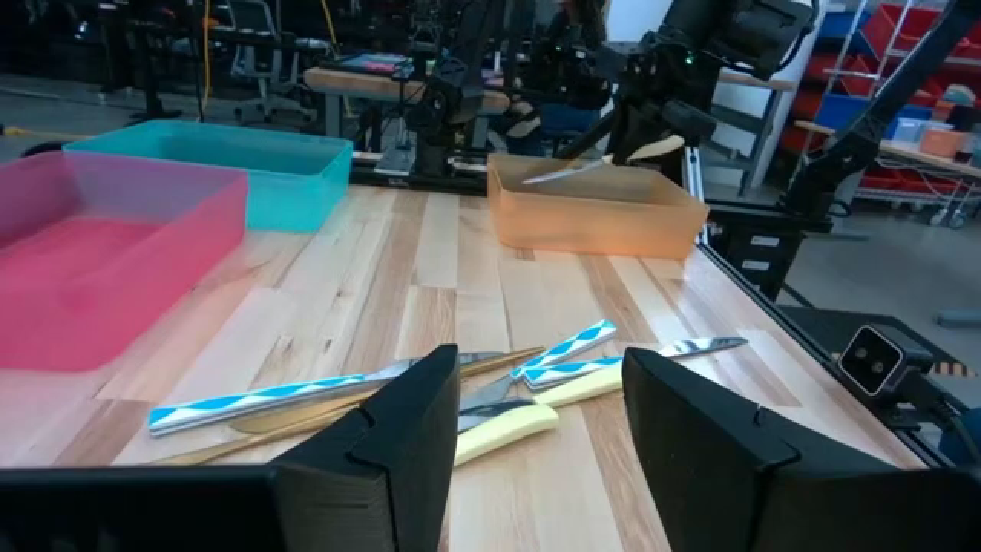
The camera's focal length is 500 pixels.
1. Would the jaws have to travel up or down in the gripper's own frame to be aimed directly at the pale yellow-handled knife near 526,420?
down
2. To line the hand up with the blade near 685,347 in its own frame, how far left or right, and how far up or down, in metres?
right 0.149 m / down 0.139 m
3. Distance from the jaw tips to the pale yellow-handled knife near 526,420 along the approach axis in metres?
0.153 m
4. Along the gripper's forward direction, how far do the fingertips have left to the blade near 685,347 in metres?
0.277 m
